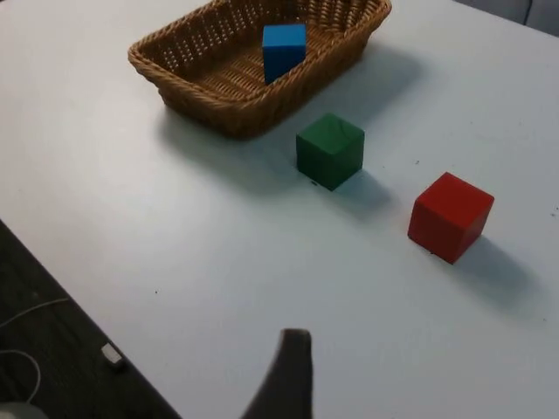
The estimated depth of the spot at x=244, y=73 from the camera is 672 mm.
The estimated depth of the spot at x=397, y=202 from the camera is 531 mm.
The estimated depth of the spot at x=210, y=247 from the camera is 502 mm.
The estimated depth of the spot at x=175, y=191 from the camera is 554 mm.
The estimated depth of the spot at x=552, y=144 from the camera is 577 mm.
